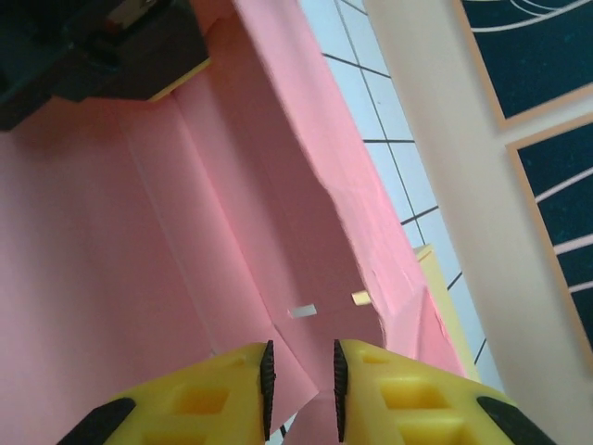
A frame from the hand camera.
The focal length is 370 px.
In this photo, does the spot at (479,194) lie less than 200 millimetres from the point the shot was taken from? No
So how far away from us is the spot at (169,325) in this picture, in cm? About 17.5 centimetres from the camera.
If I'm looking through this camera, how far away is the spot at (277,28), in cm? Roughly 11.9 centimetres.
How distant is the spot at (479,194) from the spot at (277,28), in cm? I get 48.6 centimetres.
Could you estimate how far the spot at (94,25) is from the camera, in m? It's about 0.091 metres away.
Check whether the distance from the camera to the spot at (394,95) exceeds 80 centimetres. No
